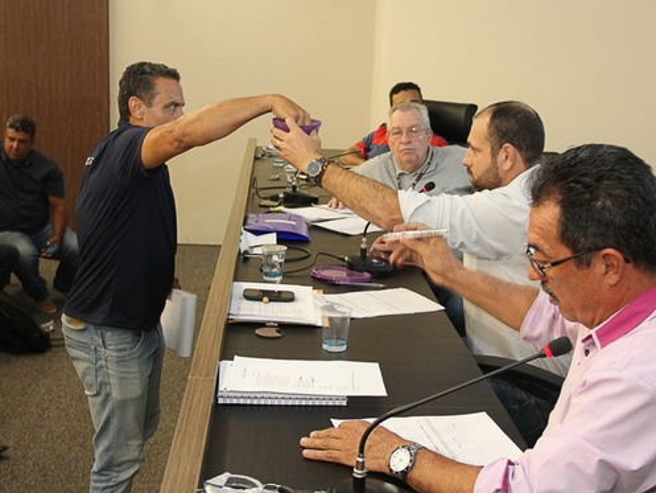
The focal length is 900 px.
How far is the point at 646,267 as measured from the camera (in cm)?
141

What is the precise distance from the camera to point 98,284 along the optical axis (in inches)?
102

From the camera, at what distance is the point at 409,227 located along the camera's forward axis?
2.69 metres

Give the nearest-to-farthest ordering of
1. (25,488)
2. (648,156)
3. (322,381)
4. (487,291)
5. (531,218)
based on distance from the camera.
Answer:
(531,218) → (322,381) → (487,291) → (25,488) → (648,156)

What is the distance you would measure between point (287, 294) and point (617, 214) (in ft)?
4.29

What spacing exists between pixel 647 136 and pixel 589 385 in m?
4.49

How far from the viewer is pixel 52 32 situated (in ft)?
21.8

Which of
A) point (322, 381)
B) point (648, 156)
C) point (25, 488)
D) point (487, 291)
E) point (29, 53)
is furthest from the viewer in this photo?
point (29, 53)

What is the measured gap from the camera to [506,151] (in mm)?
2919

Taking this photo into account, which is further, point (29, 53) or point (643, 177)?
point (29, 53)

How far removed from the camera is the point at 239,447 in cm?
168

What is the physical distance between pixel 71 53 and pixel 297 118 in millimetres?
4580

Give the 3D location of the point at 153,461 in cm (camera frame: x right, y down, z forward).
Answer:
(-65, 81, 339)

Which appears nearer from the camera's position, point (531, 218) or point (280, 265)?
point (531, 218)

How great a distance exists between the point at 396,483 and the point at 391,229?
3.97 feet

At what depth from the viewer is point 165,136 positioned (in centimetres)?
238

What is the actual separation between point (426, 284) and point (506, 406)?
54 centimetres

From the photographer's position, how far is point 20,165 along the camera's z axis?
5232mm

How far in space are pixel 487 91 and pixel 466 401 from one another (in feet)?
13.3

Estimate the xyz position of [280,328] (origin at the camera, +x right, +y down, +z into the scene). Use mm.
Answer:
(-124, 214, 2355)

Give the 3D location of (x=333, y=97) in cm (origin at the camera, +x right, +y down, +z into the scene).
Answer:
(4, -116, 698)

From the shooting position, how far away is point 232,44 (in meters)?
6.83

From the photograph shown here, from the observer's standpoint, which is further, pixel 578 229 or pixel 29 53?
pixel 29 53
